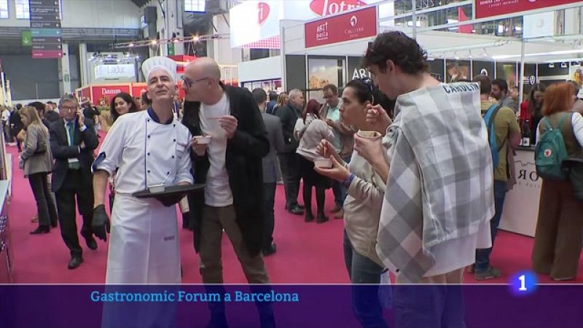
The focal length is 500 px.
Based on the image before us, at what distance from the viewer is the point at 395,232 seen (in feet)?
4.58

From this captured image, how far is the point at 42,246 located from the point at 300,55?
22.2ft

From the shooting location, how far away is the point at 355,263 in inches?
78.8

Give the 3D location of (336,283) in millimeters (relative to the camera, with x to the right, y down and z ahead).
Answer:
(335, 891, 3725)

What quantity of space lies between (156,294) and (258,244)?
1.86 ft

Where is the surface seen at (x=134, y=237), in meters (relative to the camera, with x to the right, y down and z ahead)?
(-0.72, 0.34, 2.29)

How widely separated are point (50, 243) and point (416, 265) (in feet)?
15.4

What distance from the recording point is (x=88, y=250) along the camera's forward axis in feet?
16.0

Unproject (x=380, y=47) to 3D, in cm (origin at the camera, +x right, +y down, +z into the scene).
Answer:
(26, -35, 148)

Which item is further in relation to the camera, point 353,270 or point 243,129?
point 243,129

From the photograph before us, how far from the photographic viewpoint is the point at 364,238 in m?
1.95

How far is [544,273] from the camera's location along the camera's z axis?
12.5 feet

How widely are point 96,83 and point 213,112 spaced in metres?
22.7

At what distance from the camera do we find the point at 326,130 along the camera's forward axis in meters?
5.07

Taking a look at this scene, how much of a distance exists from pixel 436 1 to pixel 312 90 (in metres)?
11.9

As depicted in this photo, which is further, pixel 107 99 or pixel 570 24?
pixel 107 99

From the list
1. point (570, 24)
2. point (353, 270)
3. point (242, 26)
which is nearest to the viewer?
point (353, 270)

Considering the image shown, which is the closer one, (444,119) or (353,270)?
(444,119)

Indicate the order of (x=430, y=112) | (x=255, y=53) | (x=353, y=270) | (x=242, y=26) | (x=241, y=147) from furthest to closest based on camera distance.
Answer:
(x=255, y=53), (x=242, y=26), (x=241, y=147), (x=353, y=270), (x=430, y=112)

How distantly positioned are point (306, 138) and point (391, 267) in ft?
12.2

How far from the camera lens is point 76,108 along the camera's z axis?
14.2 feet

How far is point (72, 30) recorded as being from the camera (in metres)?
27.3

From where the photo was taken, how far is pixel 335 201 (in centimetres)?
612
